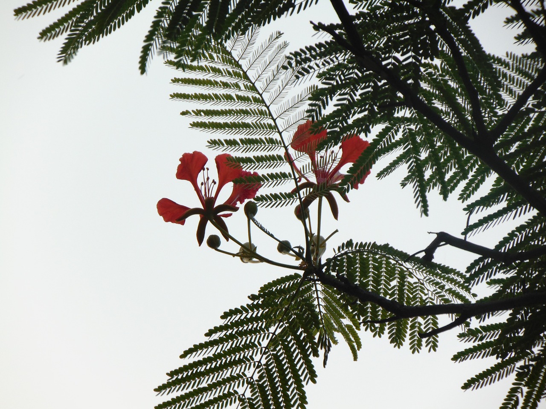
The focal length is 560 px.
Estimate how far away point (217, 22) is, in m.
0.395
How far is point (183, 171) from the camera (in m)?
0.544
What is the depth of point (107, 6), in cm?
40.5
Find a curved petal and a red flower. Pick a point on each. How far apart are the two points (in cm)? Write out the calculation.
Curved petal: at (192, 169), depth ≈ 54.6 cm
Red flower: at (207, 192), depth ≈ 55.0 cm
Gap across the image ≈ 2.6 cm
Depth gap = 55.0 − 54.6 = 0.4 cm
Distance = √(gap across the image² + depth gap²) = √(2.6² + 0.4²) = 2.6 cm
